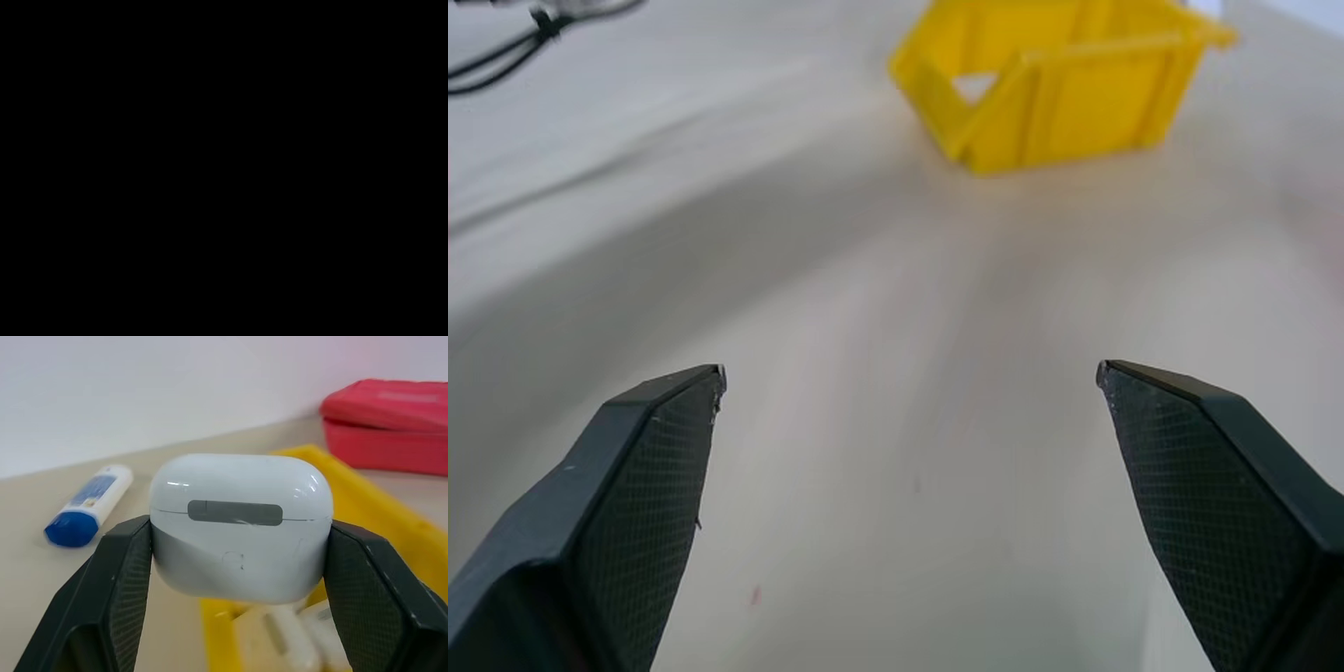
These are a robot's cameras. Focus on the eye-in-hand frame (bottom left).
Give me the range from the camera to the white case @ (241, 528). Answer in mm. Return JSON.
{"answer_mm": 87}
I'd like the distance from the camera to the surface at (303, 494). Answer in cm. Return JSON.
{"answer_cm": 8.3}
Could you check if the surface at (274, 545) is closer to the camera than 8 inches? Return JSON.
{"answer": true}
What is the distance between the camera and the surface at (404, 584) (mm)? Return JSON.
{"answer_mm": 64}
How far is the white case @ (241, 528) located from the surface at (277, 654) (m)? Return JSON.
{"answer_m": 0.107}
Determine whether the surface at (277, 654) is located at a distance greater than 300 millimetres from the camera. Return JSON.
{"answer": false}
